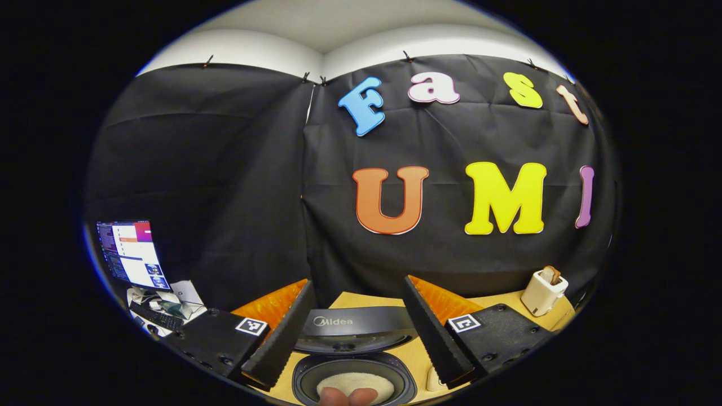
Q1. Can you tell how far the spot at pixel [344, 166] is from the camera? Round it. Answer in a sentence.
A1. The camera is separated from the spot at pixel [344, 166] by 0.77 m.

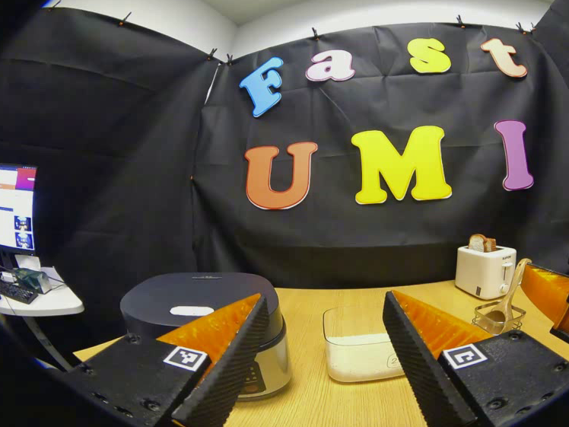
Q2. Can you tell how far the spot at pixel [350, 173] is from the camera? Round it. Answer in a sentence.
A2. The camera is separated from the spot at pixel [350, 173] by 0.78 m.

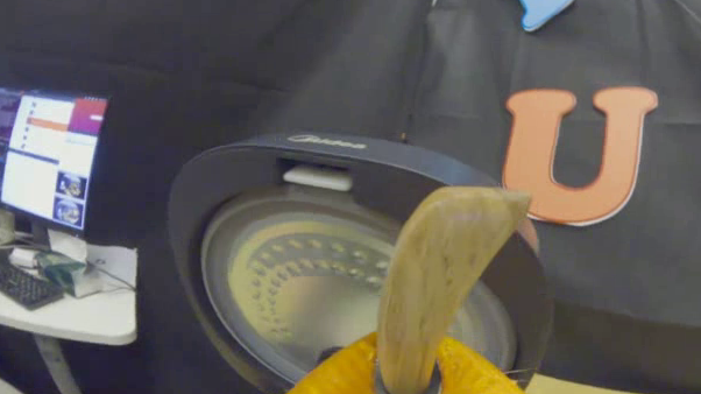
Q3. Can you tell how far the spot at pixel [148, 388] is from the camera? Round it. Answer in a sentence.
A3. The camera is separated from the spot at pixel [148, 388] by 0.99 m.

